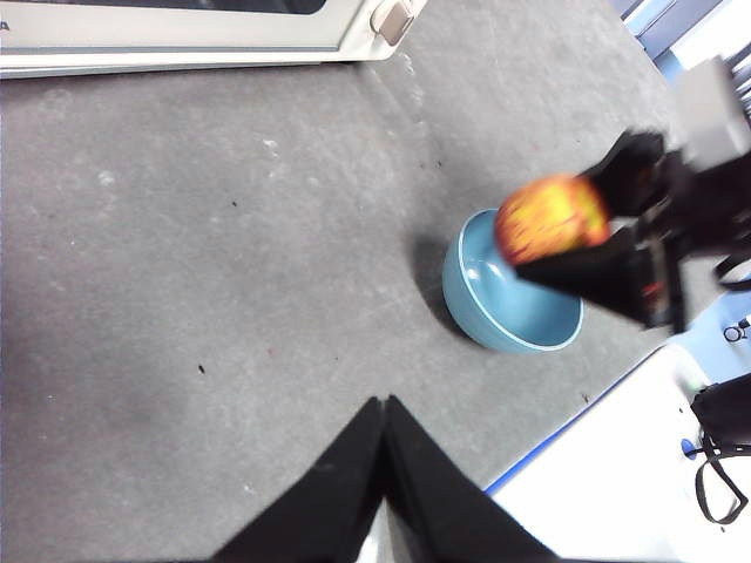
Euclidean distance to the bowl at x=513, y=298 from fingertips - 359 mm
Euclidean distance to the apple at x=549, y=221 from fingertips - 236 mm
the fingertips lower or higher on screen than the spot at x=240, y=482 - higher
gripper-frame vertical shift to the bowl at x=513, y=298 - down 105 mm
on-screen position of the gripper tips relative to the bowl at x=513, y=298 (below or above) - below
